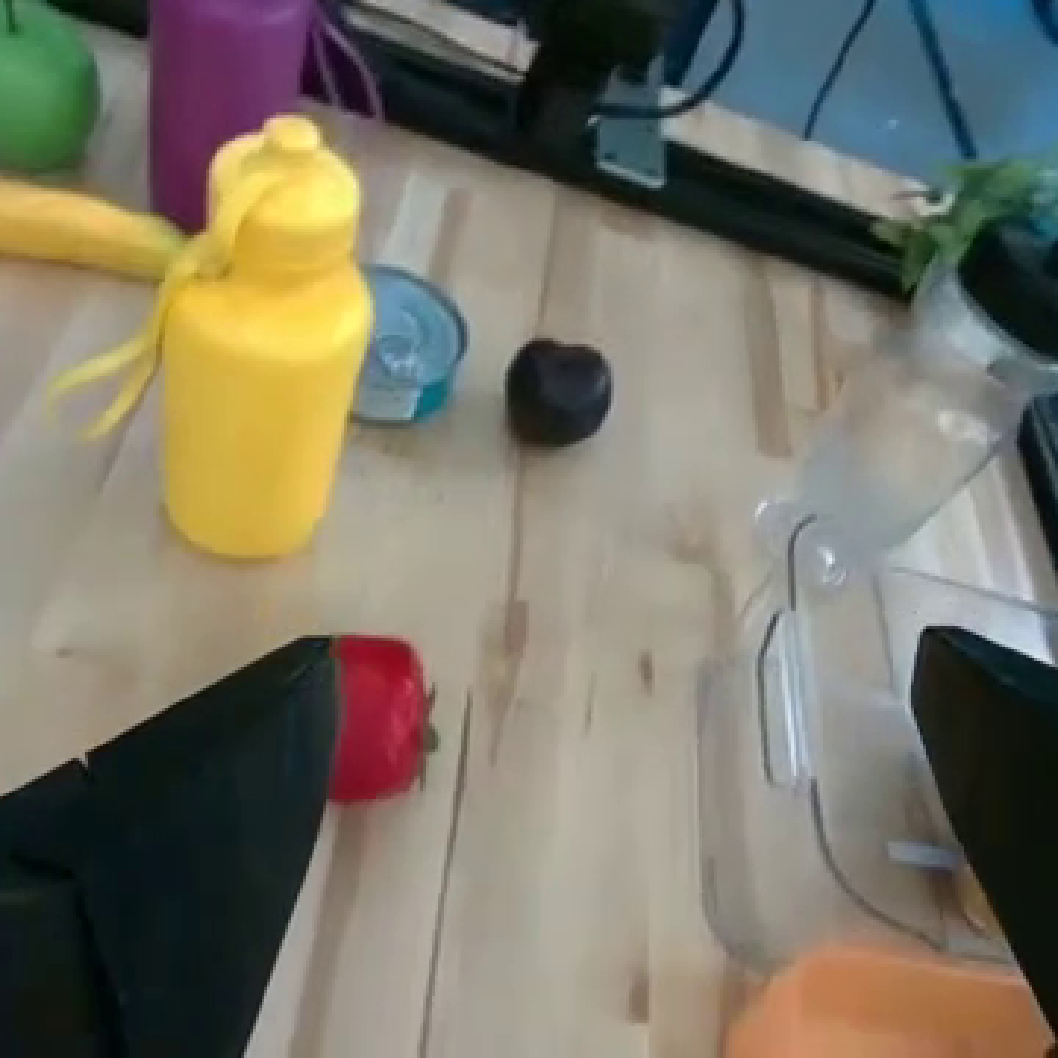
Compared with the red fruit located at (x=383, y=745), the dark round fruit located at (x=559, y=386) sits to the right in the photo.
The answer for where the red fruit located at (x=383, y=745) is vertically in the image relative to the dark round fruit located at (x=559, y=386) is down.
